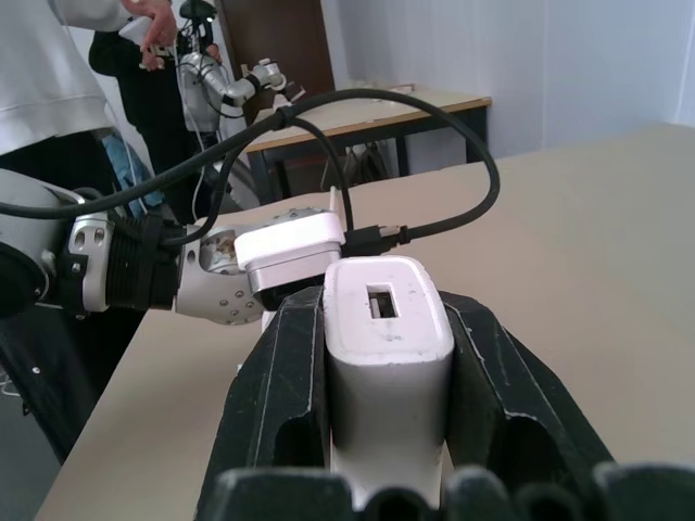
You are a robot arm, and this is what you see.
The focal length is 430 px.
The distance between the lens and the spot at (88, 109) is 86.0 cm.
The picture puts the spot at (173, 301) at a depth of 26.9 cm.
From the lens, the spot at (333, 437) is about 7.9 cm away.
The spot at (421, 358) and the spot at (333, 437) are 2.4 cm apart.
